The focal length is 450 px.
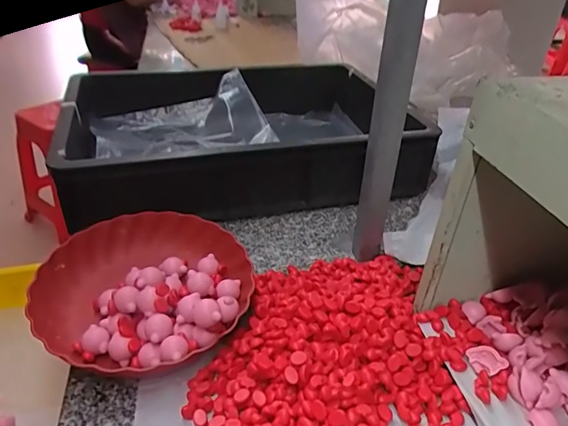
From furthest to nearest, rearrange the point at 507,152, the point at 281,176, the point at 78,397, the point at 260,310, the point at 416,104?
1. the point at 416,104
2. the point at 281,176
3. the point at 260,310
4. the point at 78,397
5. the point at 507,152

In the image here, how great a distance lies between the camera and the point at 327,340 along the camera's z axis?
480mm

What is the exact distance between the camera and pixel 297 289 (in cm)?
54.2

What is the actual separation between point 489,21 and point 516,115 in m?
1.203

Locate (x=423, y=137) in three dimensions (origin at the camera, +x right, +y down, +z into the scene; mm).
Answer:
(228, -123, 740)

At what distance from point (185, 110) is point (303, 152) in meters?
0.449

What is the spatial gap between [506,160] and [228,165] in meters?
0.357

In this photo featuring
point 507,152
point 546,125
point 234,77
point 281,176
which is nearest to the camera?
point 546,125

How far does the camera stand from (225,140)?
0.942 meters

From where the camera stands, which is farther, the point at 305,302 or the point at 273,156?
the point at 273,156

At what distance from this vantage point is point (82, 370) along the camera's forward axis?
0.471 m

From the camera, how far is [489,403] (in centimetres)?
43.5

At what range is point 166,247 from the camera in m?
0.622

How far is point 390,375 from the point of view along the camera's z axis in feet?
1.496

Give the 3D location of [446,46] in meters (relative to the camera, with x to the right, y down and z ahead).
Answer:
(0.485, -0.498, 1.355)

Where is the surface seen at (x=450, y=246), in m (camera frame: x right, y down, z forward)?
(0.179, 0.036, 0.485)

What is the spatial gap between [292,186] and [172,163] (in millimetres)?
188

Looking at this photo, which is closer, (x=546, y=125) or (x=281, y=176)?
(x=546, y=125)

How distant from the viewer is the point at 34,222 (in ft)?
6.953

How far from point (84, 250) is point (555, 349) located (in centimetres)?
55.1

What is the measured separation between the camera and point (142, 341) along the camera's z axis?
483 mm

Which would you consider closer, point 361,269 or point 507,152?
point 507,152

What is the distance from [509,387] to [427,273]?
0.444ft
